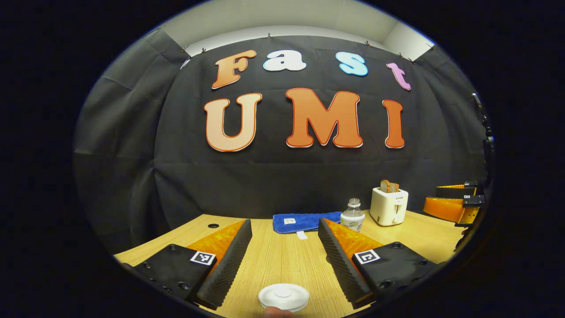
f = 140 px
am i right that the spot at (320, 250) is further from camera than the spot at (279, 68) No.
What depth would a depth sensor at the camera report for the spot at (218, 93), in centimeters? 62.5
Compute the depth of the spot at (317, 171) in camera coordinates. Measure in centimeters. 60.9
